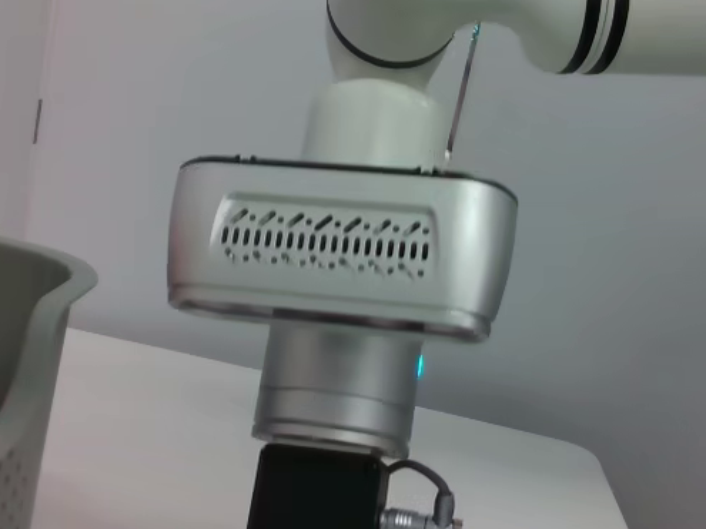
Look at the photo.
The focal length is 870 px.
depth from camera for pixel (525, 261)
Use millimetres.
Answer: 836 millimetres
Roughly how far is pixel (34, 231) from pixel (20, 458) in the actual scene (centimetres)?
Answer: 60.6 centimetres
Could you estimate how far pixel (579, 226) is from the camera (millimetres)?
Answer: 824 millimetres
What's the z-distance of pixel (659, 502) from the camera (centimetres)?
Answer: 85.6 centimetres
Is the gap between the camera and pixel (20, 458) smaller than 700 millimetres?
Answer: Yes
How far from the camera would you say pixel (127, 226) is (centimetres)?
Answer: 87.1 centimetres
